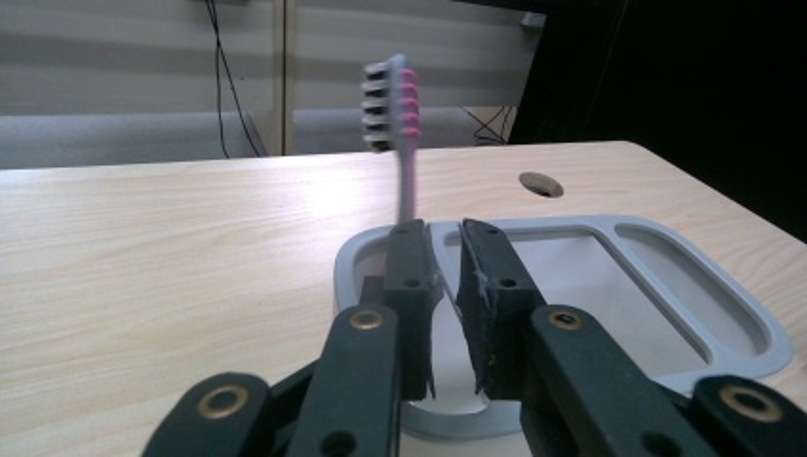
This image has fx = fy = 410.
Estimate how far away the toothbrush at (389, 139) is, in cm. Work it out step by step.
Physical span ≈ 1.9 cm
Opposite edges: (364, 139), (417, 139)
Span in the image = 417 − 364 = 53 px
Distance = focal length × physical span ÷ span in the image = 410 × 1.9 ÷ 53 = 14.7 cm
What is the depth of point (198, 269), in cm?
26.2
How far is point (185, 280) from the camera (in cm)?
25.3
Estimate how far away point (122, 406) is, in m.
0.19
